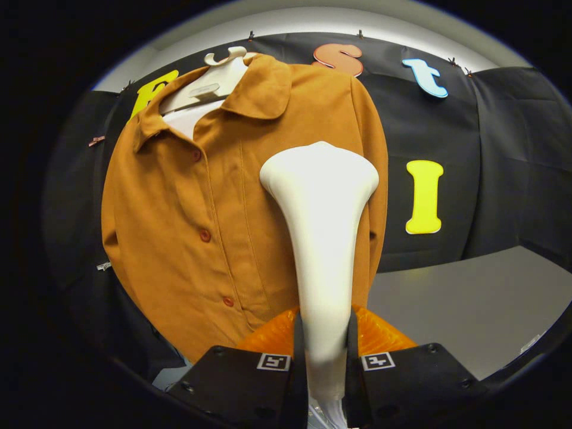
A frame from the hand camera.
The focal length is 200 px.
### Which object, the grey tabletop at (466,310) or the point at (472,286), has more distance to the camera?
The point at (472,286).

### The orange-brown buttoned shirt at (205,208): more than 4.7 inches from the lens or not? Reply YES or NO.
YES.

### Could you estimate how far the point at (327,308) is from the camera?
Roughly 10.3 centimetres.

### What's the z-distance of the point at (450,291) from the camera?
Roughly 20.7 centimetres.

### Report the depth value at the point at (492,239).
Roughly 48.5 centimetres.

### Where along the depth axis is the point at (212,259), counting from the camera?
Roughly 20.8 centimetres.

